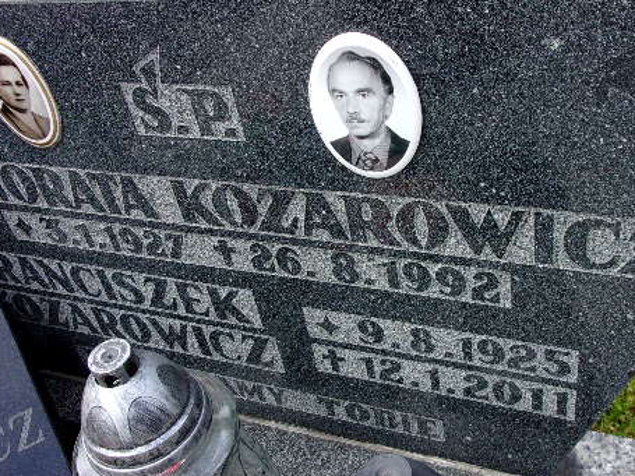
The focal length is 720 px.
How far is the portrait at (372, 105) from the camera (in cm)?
53.6
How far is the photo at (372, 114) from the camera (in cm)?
53.6
